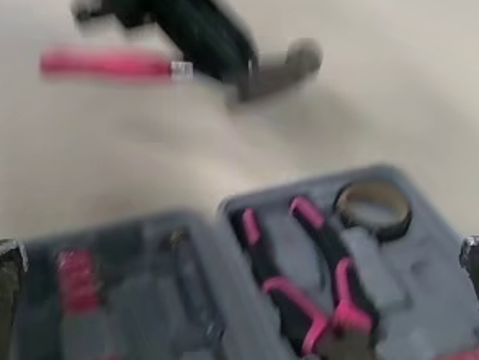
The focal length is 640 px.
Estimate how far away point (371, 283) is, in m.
0.32
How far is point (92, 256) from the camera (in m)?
0.35
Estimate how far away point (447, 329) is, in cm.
30.0
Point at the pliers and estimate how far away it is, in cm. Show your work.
Location: (340, 336)
Edge pixels: (290, 341), (369, 302)
Apparent size = √((369 − 290)² + (341 − 302)²) = 88 px
Real size ≈ 4.5 cm
Distance = focal length × real size / apparent size = 640 × 4.5 / 88 = 32.7 cm
